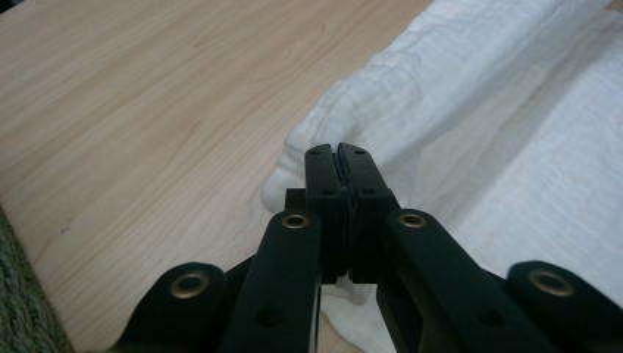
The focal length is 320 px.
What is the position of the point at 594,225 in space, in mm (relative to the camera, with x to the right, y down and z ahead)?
(147, 26, 165)

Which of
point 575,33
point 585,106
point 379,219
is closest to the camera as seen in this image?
point 379,219

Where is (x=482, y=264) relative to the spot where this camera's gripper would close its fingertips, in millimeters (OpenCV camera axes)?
(77, 43, 50)

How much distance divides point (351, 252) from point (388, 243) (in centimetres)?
1.3

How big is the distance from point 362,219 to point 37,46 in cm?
33.3

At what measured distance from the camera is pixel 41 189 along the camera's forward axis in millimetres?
205

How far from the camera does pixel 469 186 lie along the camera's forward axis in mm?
180

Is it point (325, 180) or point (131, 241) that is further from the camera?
point (131, 241)

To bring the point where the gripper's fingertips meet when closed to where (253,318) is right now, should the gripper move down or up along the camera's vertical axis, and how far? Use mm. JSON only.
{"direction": "down", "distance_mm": 20}

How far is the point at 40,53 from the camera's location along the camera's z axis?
10.41 inches

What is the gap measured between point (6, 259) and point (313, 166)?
18.7 centimetres

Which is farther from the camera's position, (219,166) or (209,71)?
(209,71)

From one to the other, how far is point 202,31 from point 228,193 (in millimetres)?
149

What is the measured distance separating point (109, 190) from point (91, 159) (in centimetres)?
3.0

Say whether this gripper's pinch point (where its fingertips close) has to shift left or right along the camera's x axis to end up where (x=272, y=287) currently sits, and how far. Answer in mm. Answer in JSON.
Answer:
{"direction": "left", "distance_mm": 17}

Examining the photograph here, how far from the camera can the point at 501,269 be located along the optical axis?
160mm

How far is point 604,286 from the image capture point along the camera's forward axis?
15.2 centimetres

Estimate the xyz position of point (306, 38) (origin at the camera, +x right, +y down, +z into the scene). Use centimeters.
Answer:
(-0.4, -10.5, 24.3)

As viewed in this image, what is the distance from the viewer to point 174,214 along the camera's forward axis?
0.19 m

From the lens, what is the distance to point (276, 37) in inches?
9.72

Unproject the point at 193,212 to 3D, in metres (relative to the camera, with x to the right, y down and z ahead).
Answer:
(-0.070, 0.021, 0.189)

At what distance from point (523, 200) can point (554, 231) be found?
21 millimetres

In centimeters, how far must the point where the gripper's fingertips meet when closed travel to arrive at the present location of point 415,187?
8.4

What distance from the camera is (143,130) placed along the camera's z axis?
0.22m

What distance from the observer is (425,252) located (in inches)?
2.52

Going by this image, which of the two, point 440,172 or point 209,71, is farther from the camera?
point 209,71

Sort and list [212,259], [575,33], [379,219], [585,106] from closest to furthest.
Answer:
[379,219], [212,259], [585,106], [575,33]
